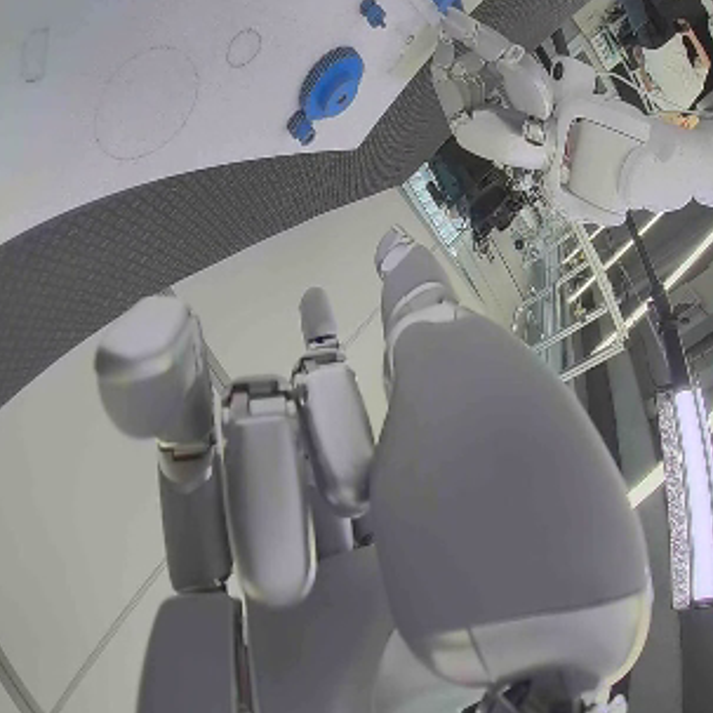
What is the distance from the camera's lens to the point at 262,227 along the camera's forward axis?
0.422 m

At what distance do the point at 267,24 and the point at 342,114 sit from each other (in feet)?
0.566

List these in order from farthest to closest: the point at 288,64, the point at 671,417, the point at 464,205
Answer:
1. the point at 464,205
2. the point at 671,417
3. the point at 288,64

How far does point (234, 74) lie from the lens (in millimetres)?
174

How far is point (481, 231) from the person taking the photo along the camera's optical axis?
201.9 cm

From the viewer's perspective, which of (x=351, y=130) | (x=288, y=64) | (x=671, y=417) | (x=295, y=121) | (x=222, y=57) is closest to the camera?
(x=222, y=57)

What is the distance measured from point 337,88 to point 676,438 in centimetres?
76.2

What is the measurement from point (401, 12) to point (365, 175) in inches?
13.52

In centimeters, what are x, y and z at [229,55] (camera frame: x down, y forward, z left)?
(-14.6, 15.8, 8.4)

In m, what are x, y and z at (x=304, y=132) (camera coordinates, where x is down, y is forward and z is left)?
(-0.161, 0.264, 0.051)

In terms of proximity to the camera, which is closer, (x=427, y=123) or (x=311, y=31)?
(x=311, y=31)

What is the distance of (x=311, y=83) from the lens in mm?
224

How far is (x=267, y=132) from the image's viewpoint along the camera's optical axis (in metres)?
0.256

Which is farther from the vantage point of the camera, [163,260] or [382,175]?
[382,175]

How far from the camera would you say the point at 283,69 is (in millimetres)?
201

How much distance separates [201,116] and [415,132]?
0.451 m

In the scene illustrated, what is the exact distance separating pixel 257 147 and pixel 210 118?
0.074 metres

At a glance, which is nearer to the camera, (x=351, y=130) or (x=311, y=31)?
(x=311, y=31)

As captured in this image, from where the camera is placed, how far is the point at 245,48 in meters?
0.162

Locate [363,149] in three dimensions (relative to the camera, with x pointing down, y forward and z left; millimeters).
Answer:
(-249, 444, -4)

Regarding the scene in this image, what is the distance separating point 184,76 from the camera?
148 mm

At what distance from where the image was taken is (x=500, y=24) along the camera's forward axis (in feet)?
1.063

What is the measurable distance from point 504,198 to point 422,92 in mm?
1863
